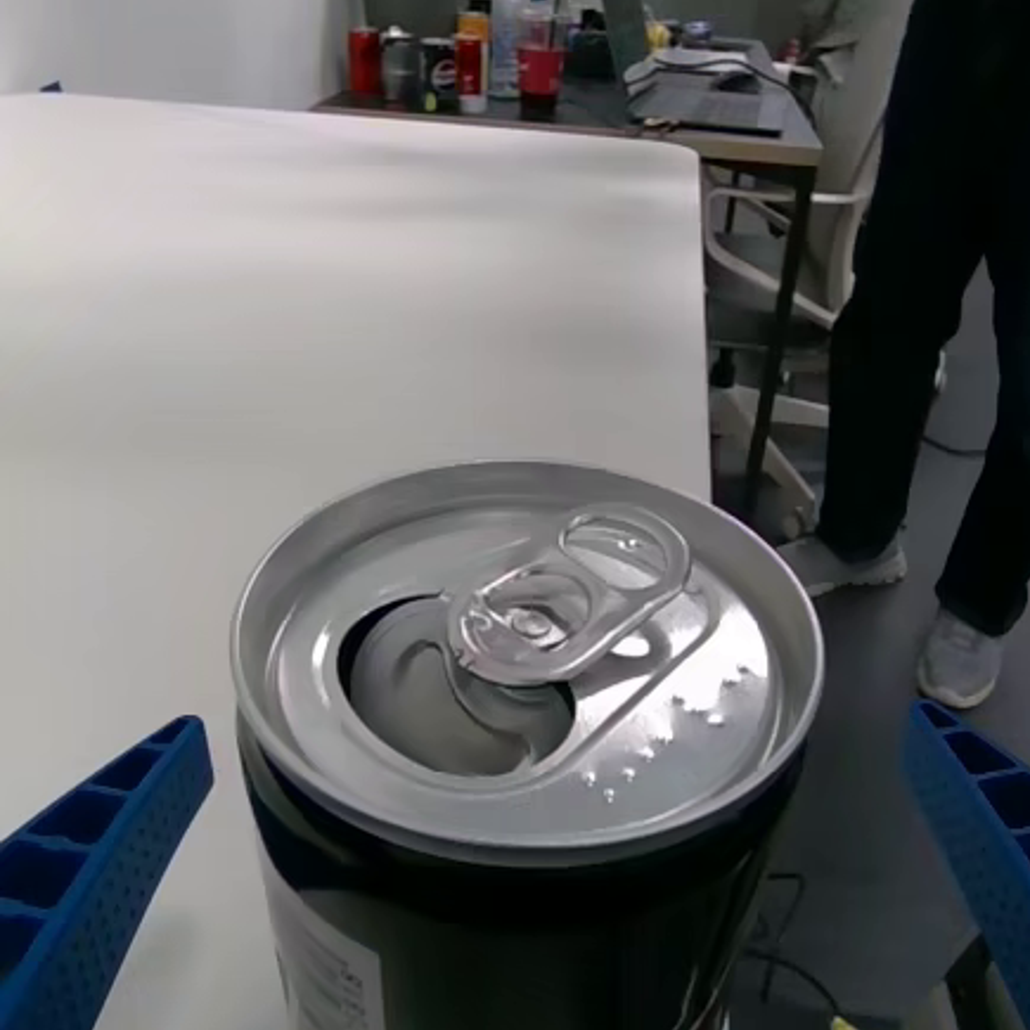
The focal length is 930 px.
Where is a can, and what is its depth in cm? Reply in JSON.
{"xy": [515, 813], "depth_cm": 6.8}
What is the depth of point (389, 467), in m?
0.30
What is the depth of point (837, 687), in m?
1.50
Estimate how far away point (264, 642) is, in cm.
8.1
